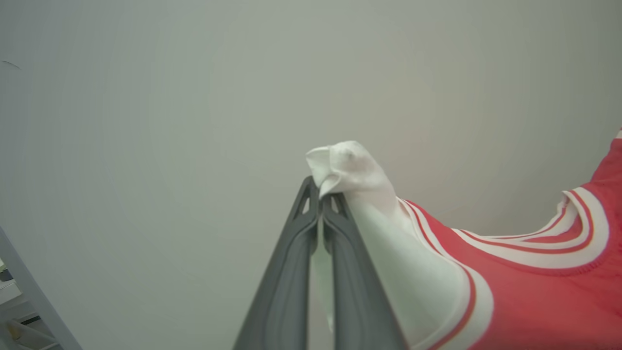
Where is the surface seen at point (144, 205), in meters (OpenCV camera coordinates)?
(-0.265, 0.061, 0.372)

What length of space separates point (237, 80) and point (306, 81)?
0.11m

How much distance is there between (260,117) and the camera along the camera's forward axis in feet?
1.26

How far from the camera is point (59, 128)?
34.7 cm

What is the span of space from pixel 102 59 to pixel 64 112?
0.331 feet

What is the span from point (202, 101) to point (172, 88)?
0.156 ft

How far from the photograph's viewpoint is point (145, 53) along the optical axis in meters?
0.34

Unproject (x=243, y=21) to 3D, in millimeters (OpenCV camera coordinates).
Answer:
(-103, -225, 360)

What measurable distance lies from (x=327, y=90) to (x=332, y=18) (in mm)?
115

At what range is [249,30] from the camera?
1.190ft

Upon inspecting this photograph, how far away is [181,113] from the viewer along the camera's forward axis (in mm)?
363

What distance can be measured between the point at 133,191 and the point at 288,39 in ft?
1.12

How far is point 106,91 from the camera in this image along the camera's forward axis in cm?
34.4

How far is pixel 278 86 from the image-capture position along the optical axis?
37.9cm

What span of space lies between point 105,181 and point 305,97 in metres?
0.34

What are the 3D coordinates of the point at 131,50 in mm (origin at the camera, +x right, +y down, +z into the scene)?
(-264, -174, 341)

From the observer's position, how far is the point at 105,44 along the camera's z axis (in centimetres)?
33.6

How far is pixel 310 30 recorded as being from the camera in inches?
14.82
